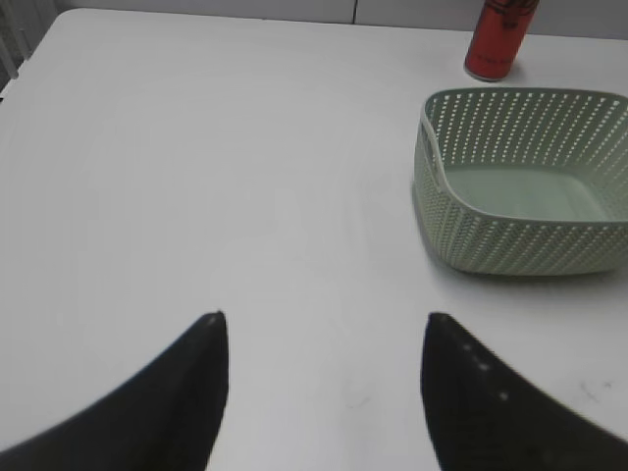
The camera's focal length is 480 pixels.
Question: Distance between end-effector fingertips and the basket located at (520,196)?
Answer: Roughly 39.9 centimeters

